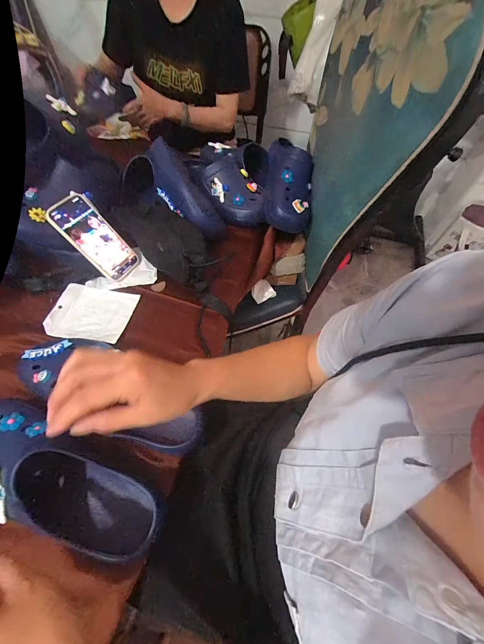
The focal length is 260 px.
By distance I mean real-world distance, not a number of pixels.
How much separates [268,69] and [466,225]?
1139 millimetres

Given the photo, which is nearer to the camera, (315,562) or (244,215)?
(315,562)

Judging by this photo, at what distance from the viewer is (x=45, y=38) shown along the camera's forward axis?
1.30 metres

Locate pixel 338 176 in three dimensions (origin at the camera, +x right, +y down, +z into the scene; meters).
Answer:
(0.197, -0.298, 0.540)

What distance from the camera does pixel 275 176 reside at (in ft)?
2.12

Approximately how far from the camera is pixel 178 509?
1.235ft

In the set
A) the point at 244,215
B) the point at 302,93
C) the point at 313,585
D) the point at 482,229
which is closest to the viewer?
the point at 313,585

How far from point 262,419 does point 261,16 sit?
165.7 centimetres

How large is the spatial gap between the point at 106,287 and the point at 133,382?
376 mm

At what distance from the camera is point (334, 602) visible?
0.18 metres

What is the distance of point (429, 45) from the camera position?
31.3cm

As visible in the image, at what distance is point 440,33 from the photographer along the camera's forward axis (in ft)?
0.99

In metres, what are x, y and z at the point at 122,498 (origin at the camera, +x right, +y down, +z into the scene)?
(-0.156, 0.230, 0.344)

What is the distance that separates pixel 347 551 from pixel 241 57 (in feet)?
4.50

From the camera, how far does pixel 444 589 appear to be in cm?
12.2

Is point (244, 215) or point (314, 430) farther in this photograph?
point (244, 215)

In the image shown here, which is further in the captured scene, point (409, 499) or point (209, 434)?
point (209, 434)

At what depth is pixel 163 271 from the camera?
56.8 centimetres

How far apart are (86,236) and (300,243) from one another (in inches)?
19.50

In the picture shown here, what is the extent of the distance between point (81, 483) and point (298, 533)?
28.4 centimetres

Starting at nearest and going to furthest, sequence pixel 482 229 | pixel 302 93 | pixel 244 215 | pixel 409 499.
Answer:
pixel 409 499 → pixel 244 215 → pixel 302 93 → pixel 482 229

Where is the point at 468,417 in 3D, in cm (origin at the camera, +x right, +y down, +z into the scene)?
(12.4, 5.2, 14.4)

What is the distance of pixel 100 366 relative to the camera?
240 millimetres
